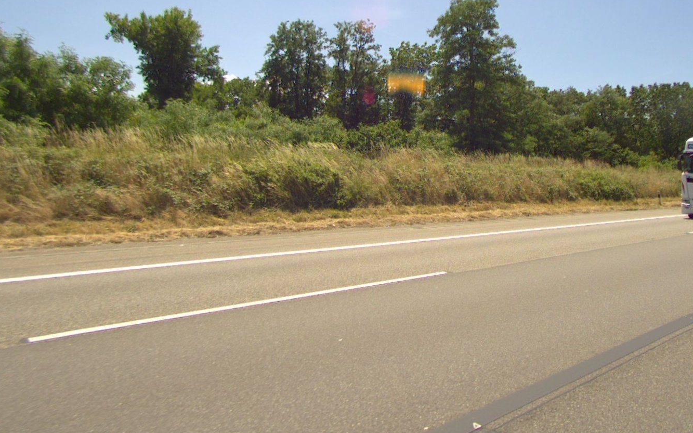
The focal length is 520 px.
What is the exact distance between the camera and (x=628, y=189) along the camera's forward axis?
1362 inches

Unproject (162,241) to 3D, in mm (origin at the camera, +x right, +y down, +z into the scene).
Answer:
(-4631, 591, 13269)

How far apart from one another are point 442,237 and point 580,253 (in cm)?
407

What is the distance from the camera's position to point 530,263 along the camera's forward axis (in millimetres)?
9451

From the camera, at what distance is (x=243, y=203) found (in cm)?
1689

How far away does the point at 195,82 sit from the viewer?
6559cm

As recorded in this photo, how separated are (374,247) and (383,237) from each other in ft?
7.00

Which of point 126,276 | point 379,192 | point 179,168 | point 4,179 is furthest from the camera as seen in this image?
point 379,192

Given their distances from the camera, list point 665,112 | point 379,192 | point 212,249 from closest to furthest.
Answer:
1. point 212,249
2. point 379,192
3. point 665,112

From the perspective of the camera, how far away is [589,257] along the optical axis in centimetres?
1027

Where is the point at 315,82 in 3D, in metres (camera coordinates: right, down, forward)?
(-4.46, -19.01, 75.35)

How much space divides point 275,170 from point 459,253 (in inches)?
348

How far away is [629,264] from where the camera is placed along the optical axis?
30.4 ft

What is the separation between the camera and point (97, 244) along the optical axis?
12511mm

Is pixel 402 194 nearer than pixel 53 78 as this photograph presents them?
Yes

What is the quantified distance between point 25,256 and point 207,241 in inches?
157

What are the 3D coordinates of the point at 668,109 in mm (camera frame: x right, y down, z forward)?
(43327, -13705, 67031)

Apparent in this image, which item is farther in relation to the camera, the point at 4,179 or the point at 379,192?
the point at 379,192

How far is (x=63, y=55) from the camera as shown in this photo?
77.7ft

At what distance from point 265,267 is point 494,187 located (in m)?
18.5

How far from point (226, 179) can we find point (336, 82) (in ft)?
167

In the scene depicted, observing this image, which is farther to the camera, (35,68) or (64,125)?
(64,125)

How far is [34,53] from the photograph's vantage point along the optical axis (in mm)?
22458
